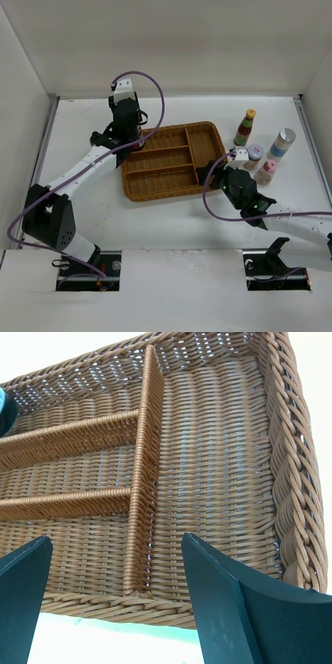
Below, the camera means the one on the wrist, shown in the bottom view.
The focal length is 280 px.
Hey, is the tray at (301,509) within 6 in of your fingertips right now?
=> Yes.
